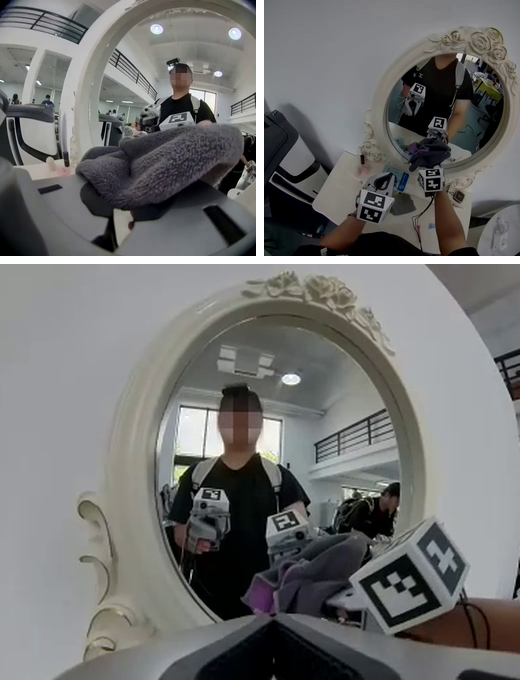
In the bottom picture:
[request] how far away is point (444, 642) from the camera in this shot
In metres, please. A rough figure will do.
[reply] about 0.12 m
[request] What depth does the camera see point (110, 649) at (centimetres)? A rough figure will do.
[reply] about 17 cm
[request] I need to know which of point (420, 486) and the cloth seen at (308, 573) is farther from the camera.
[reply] point (420, 486)
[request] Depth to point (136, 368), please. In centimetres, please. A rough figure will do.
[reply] about 23 cm
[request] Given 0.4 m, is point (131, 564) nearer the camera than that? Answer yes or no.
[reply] yes
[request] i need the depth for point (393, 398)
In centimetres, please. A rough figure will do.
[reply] about 39 cm
